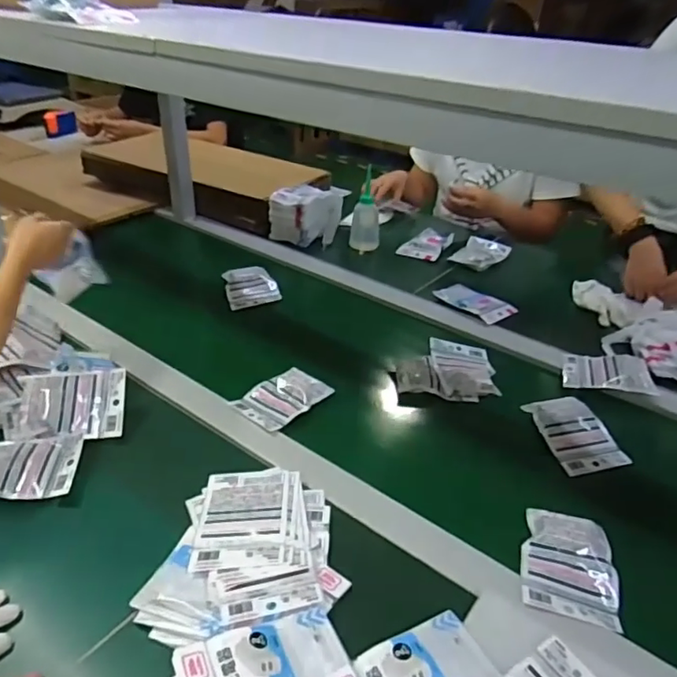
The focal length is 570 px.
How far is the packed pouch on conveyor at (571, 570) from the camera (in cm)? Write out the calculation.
Edges: (527, 509), (622, 633)
True size ≈ 16.8 cm
Size in pixels = √((622 − 527)² + (633 − 509)²) = 156 px
Distance from the camera = focal length × true size ÷ size in pixels = 570 × 16.8 ÷ 156 = 61.4 cm
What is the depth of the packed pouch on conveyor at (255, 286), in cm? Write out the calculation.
Edges: (225, 294), (276, 282)
True size ≈ 10.3 cm
Size in pixels = √((276 − 225)² + (294 − 282)²) = 52 px
Distance from the camera = focal length × true size ÷ size in pixels = 570 × 10.3 ÷ 52 = 112.9 cm
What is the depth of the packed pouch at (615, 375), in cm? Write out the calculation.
Edges: (561, 373), (654, 381)
True size ≈ 14.8 cm
Size in pixels = √((654 − 561)² + (381 − 373)²) = 93 px
Distance from the camera = focal length × true size ÷ size in pixels = 570 × 14.8 ÷ 93 = 90.7 cm
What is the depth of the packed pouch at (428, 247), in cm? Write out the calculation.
Edges: (395, 252), (454, 233)
True size ≈ 14.1 cm
Size in pixels = √((454 − 395)² + (252 − 233)²) = 62 px
Distance from the camera = focal length × true size ÷ size in pixels = 570 × 14.1 ÷ 62 = 129.6 cm
